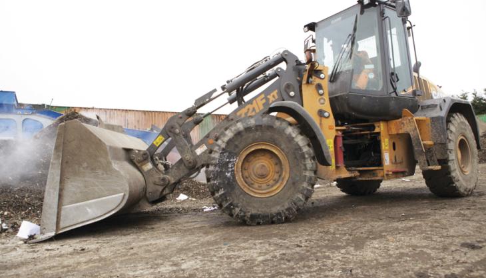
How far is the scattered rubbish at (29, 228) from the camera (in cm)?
425.0
